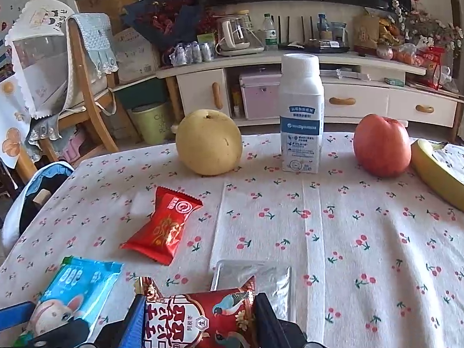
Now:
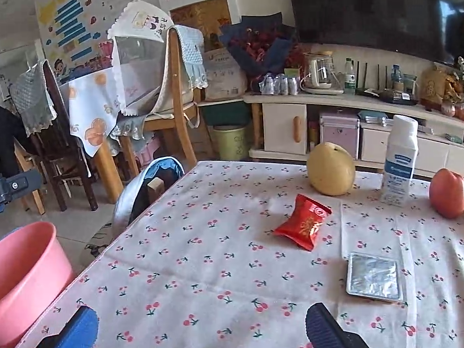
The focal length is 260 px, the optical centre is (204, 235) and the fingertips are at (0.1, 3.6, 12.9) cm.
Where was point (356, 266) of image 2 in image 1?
[223, 284]
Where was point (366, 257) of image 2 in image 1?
[243, 265]
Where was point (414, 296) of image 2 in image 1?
[321, 319]
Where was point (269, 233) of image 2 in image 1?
[123, 247]
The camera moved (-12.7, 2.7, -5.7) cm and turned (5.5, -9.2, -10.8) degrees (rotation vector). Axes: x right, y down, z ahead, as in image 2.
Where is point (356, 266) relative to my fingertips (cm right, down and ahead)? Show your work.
In image 1: (223, 284)
Lens distortion: too large to triangulate
Depth ≈ 24.2 cm
Right of the camera ≈ 16.3 cm
Down from the camera ≈ 3.3 cm
From the fingertips = (right, down, depth) − fingertips = (16.3, 3.3, 24.2) − (0.1, 3.6, 12.9) = (16.2, -0.3, 11.3) cm
If I closed now, would that point be between the fingertips? no
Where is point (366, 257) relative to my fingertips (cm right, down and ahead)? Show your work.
In image 1: (243, 265)
Lens distortion: too large to triangulate
Depth ≈ 24.8 cm
Right of the camera ≈ 18.1 cm
Down from the camera ≈ 2.4 cm
From the fingertips = (right, down, depth) − fingertips = (18.1, 2.4, 24.8) − (0.1, 3.6, 12.9) = (18.0, -1.2, 11.9) cm
If I closed now, would that point be between the fingertips? no
